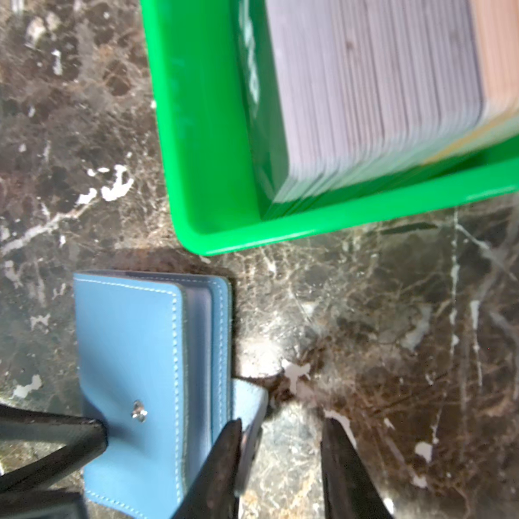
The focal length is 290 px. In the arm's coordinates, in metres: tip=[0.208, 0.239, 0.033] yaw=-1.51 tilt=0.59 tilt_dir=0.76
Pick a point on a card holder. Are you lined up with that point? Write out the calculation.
Card holder: pixel (151, 321)
Spot straight below the gripper: (298, 406)
Offset right in the picture ~ -0.051 m
Offset up in the picture ~ 0.032 m
Picture right, in the arm's axes = (cos(yaw), sin(yaw)) = (cos(-1.51), sin(-1.51)) = (0.061, -0.998)
Picture up, in the arm's axes = (-sin(yaw), cos(yaw)) = (0.998, 0.061)
Move = offset right * picture right + offset up * picture up = -0.051 * (0.061, -0.998) + 0.032 * (0.998, 0.061) = (0.029, 0.053) m
New position = tip + move = (0.208, 0.239) + (0.029, 0.053) = (0.237, 0.292) m
Distance to move = sqrt(0.029**2 + 0.053**2) = 0.060 m
Lined up (within 0.02 m)? 0.060 >= 0.02, so no
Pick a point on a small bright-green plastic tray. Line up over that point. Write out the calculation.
Small bright-green plastic tray: pixel (189, 29)
Spot straight below the gripper: (298, 406)
Offset right in the picture ~ -0.024 m
Offset up in the picture ~ 0.121 m
Picture right, in the arm's axes = (cos(yaw), sin(yaw)) = (cos(-1.51), sin(-1.51)) = (0.061, -0.998)
Picture up, in the arm's axes = (-sin(yaw), cos(yaw)) = (0.998, 0.061)
Move = offset right * picture right + offset up * picture up = -0.024 * (0.061, -0.998) + 0.121 * (0.998, 0.061) = (0.119, 0.031) m
New position = tip + move = (0.208, 0.239) + (0.119, 0.031) = (0.327, 0.270) m
Distance to move = sqrt(0.119**2 + 0.031**2) = 0.123 m
Lined up to begin with (within 0.02 m)? 0.123 >= 0.02, so no
